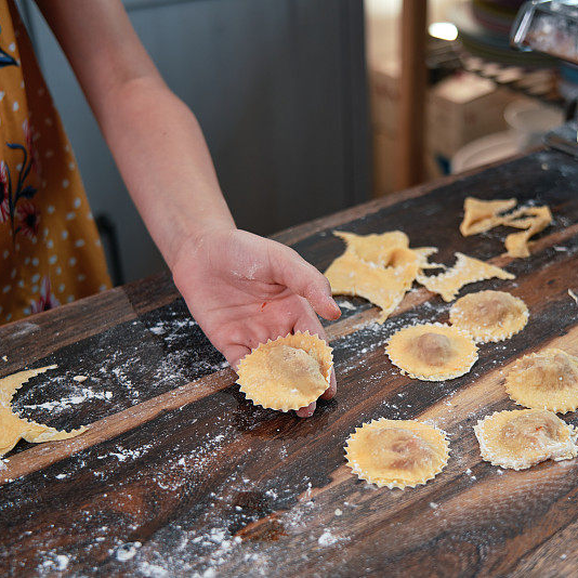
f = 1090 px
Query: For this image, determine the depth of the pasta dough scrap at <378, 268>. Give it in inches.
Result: 32.1 in
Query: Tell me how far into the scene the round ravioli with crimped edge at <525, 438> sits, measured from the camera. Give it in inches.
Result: 26.1 in
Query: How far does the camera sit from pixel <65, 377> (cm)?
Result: 70.6 cm
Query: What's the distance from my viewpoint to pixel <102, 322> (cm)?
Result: 75.4 cm
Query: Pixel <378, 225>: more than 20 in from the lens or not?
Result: yes
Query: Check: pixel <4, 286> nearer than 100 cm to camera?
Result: yes
